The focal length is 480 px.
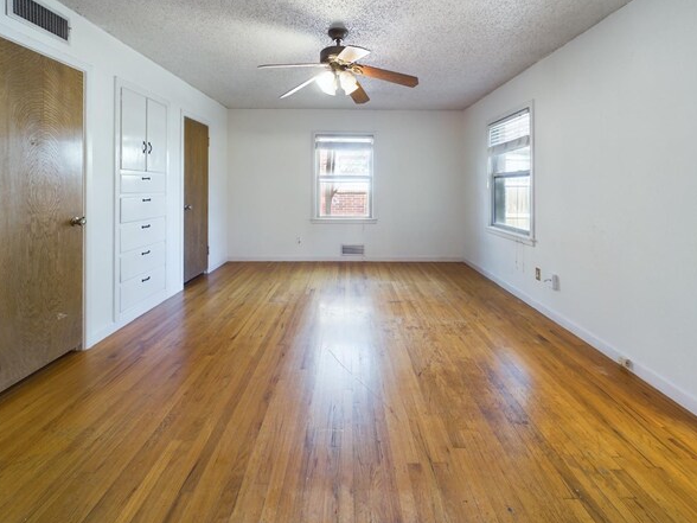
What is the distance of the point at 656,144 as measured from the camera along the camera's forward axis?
9.31ft

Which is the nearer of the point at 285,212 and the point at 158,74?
the point at 158,74

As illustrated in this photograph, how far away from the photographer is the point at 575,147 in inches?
154

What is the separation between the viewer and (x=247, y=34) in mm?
3934

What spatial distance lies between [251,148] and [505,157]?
3872 mm

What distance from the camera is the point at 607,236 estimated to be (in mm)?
3416

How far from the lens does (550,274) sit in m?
4.43

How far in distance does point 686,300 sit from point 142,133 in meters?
4.34

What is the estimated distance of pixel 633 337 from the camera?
3.09 meters

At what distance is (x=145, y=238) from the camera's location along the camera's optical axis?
180 inches

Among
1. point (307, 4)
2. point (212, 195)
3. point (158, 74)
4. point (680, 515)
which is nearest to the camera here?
point (680, 515)

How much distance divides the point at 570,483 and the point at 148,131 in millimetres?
4361

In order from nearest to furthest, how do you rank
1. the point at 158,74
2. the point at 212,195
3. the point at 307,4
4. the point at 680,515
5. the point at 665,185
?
the point at 680,515 → the point at 665,185 → the point at 307,4 → the point at 158,74 → the point at 212,195

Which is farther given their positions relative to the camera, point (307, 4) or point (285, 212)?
point (285, 212)

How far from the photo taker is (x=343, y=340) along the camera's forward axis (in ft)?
12.2

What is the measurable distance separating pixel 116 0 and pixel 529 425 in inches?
141

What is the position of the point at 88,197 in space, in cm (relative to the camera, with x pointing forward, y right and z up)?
(351, -188, 46)

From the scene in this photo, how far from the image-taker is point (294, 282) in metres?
6.09

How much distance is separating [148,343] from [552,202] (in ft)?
11.8

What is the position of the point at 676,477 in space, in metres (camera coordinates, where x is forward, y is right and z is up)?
(1.92, 1.31, -0.86)

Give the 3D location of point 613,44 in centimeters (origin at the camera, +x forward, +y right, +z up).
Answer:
(330, 181, 148)

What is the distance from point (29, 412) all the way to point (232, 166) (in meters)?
5.62
